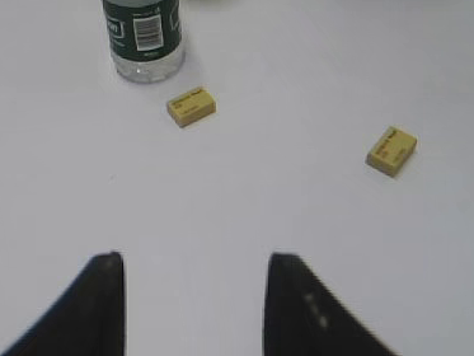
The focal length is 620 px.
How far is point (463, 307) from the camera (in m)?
0.36
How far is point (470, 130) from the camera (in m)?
0.45
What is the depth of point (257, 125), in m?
0.47
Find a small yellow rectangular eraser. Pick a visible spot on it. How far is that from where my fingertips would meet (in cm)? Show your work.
Where the fingertips would meet: at (191, 298), depth ≈ 12.0 cm
Small yellow rectangular eraser: at (192, 106), depth ≈ 46.7 cm
Ahead = object depth − fingertip depth = 46.7 − 12.0 = 34.7 cm
Right of the fingertips ≈ 0.7 cm
Down from the fingertips ≈ -5.2 cm
Total distance = √(ahead² + right² + down²) = √(34.7² + 0.7² + (-5.2)²) = 35.1 cm
